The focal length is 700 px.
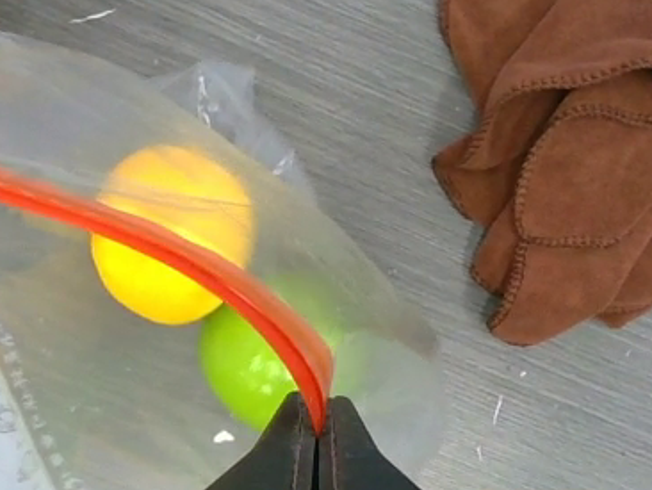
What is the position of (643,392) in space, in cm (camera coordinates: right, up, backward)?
(18.2, -8.5, -39.2)

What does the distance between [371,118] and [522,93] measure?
3.65 inches

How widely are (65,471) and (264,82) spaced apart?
23.9 centimetres

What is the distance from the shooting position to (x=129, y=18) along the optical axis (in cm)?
39.9

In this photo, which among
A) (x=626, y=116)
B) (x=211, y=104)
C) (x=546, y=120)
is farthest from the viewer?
(x=211, y=104)

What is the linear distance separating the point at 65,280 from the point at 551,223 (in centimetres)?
25.8

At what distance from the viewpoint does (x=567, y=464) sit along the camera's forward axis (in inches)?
15.13

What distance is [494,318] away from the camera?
36.7 centimetres

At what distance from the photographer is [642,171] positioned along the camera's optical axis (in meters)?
0.356

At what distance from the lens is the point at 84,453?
0.368 metres

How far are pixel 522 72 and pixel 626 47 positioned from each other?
0.047 m

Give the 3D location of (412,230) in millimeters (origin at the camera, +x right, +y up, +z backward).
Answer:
(48, 7, -395)

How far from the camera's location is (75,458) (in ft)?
1.205

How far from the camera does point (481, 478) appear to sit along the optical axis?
1.247ft

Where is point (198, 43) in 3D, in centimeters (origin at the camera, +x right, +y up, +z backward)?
(-7.0, 11.0, -40.0)

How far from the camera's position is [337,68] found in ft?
1.323

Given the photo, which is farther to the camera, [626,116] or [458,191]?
[458,191]

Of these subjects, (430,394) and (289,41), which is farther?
(289,41)

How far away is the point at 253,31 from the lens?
0.403 meters

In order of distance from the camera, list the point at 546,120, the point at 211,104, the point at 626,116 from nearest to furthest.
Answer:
the point at 626,116, the point at 546,120, the point at 211,104

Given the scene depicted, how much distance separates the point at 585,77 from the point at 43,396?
1.038ft

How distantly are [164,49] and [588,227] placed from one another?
0.246 metres
